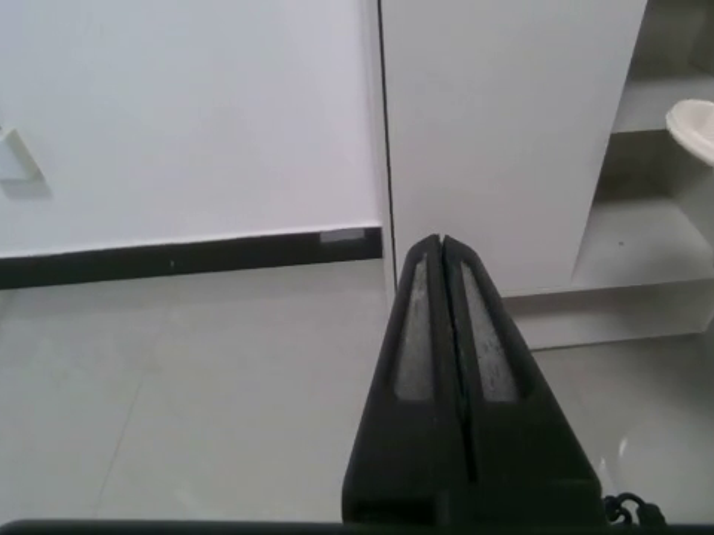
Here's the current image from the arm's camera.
Operator: Need to know the nearer one: the point at <491, 223> or the point at <210, 373>.
Robot: The point at <491, 223> is closest.
Operator: Using depth, how far is the point at <333, 344> from the point at <92, 51>?
Robot: My estimate is 0.473 meters.
Operator: Tell me the distance between the point at <381, 318> and the point at <210, 373>.
Robot: ~0.248 meters
Operator: farther from camera: the point at <142, 474> than the point at <333, 344>?
Robot: nope
